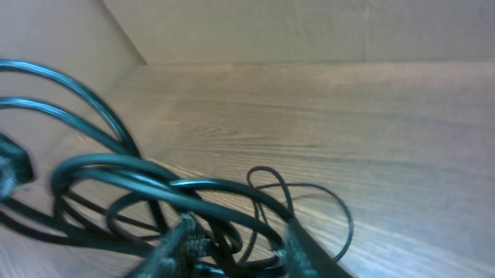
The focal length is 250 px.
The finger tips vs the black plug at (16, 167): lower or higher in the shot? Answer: The finger tips are lower in the shot.
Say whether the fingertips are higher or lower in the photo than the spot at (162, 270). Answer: The fingertips are higher in the photo.
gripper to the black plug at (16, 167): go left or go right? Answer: Left, judging by the image.
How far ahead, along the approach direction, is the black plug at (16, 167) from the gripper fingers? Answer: That'd be 1.2 cm.
